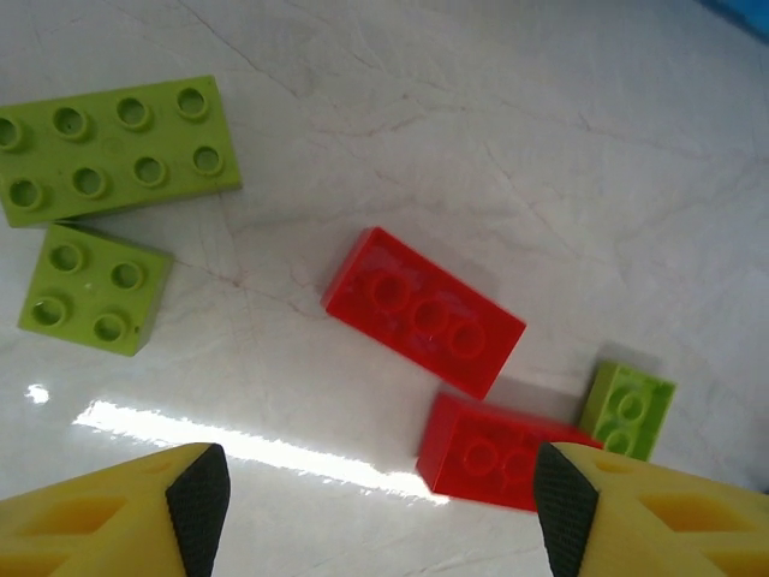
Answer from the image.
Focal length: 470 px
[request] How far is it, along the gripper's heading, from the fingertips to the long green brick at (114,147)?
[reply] 6.7 cm
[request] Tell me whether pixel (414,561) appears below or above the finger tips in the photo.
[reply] Below
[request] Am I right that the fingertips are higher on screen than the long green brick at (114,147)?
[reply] No
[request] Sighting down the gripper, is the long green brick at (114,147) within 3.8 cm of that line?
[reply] No
